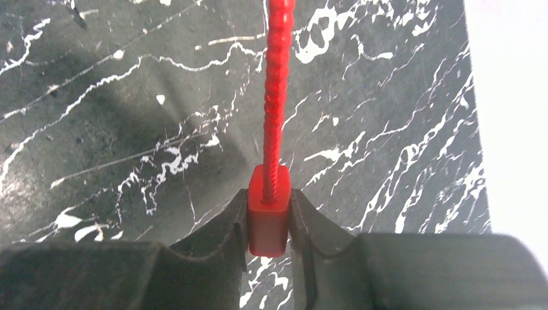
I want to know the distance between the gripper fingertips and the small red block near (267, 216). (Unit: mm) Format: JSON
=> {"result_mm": 34}
